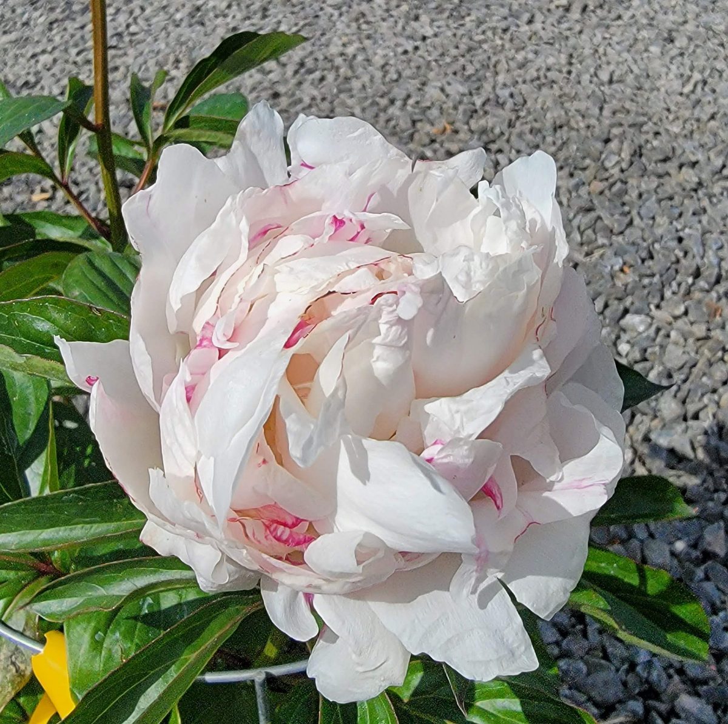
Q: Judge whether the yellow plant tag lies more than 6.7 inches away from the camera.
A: yes
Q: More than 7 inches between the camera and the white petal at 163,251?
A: yes
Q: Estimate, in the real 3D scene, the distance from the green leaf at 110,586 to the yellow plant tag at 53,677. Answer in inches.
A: Roughly 2.6 inches.
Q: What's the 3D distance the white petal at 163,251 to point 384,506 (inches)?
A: Somewhere around 3.4 inches.
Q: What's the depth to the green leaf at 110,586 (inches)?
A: About 14.2 inches.
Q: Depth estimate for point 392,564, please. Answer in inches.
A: 12.3 inches, roughly.
